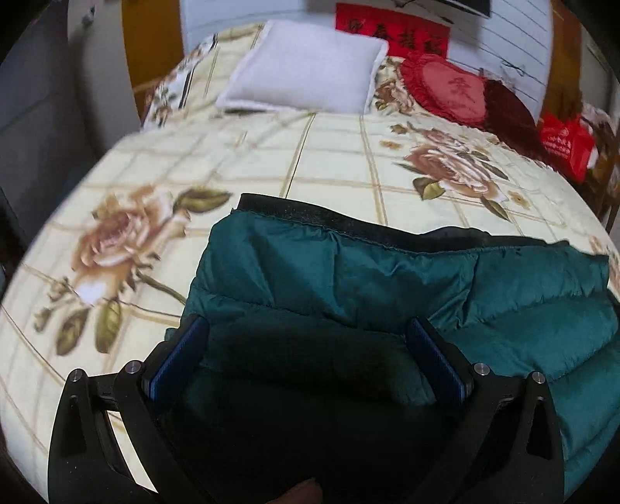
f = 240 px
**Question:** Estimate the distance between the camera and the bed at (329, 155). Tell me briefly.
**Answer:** Close to 33.0cm.

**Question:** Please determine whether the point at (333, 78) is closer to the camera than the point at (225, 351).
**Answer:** No

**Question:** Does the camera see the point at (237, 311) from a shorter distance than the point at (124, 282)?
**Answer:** Yes

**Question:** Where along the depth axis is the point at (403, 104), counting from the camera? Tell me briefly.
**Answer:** 67.9cm or so.

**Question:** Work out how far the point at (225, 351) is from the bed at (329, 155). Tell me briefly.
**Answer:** Roughly 30.1cm in a straight line.

